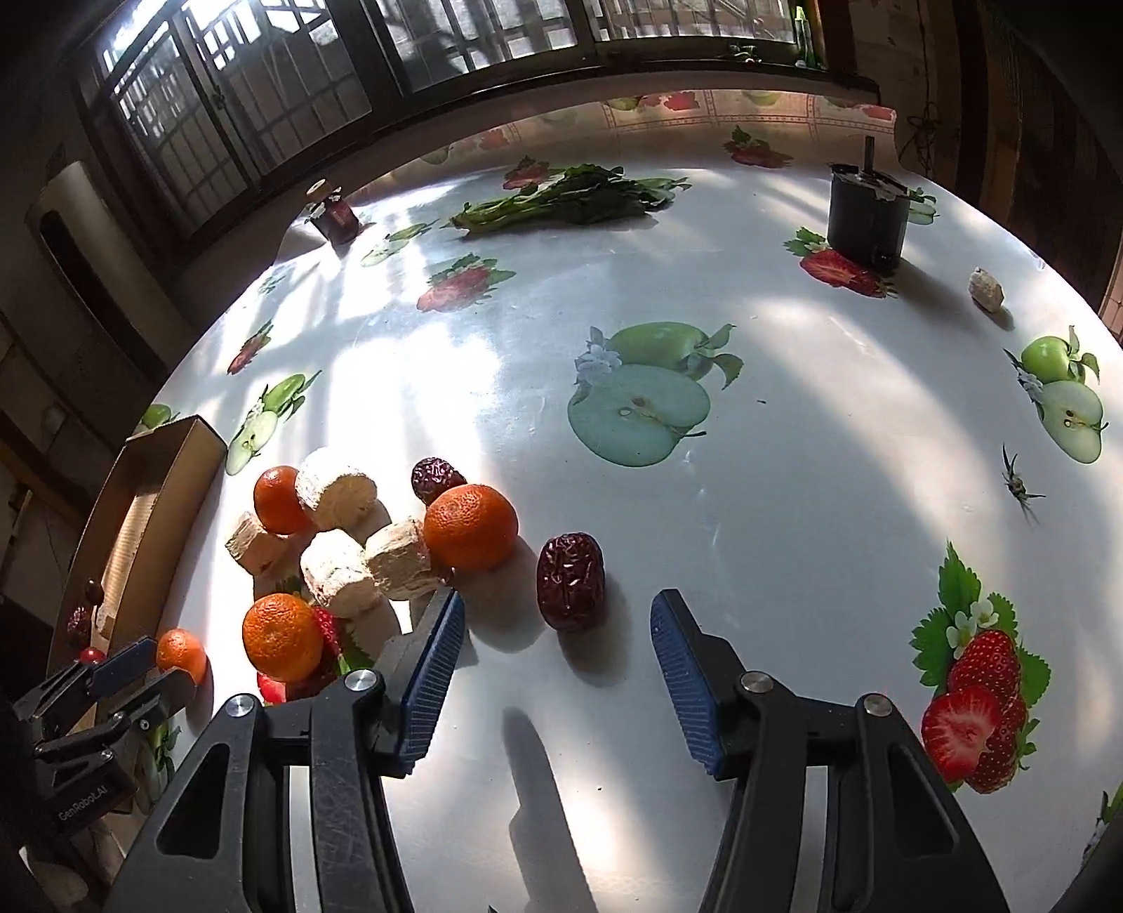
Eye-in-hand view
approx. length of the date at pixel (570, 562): 30 millimeters.
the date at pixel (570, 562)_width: 21 millimeters.
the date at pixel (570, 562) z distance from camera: 129 millimeters.
